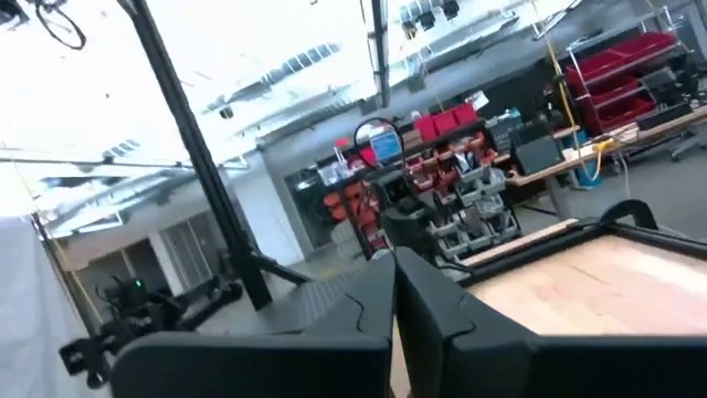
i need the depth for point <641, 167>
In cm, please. 398.0 centimeters
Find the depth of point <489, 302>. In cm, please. 62.7 centimeters
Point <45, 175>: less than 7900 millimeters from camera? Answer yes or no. yes
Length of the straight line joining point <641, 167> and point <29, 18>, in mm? 6127 millimeters
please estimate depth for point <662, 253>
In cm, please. 54.2 centimeters
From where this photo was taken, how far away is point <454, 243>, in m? 2.333 meters
